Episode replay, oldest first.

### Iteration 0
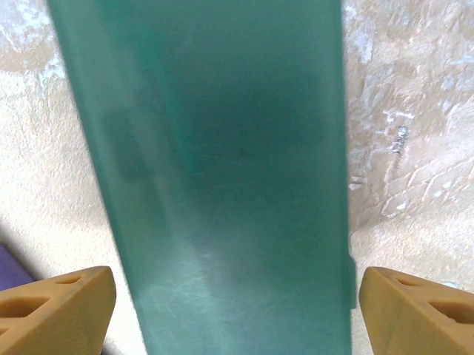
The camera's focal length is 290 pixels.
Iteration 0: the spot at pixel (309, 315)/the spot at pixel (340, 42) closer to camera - The spot at pixel (340, 42).

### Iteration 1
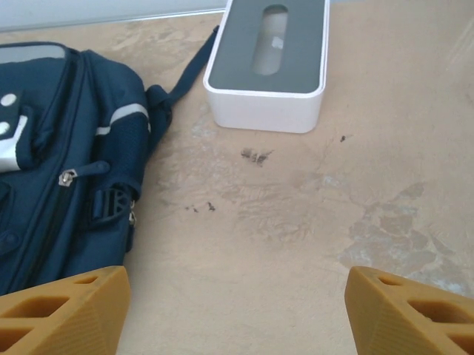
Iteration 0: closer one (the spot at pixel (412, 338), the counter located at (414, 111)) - The spot at pixel (412, 338).
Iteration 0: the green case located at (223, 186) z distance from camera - 10.5 cm.
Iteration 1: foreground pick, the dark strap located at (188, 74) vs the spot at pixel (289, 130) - The spot at pixel (289, 130).
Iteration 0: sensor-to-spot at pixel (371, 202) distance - 10.6 cm.
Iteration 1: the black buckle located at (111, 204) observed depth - 25.0 cm.
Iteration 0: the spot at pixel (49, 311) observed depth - 6.5 cm.
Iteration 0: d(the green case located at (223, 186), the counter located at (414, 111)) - 6.9 cm.
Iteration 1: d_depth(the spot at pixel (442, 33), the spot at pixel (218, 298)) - 12.1 cm.
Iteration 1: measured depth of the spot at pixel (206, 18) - 45.0 cm.
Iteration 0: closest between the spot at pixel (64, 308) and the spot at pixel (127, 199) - The spot at pixel (64, 308).
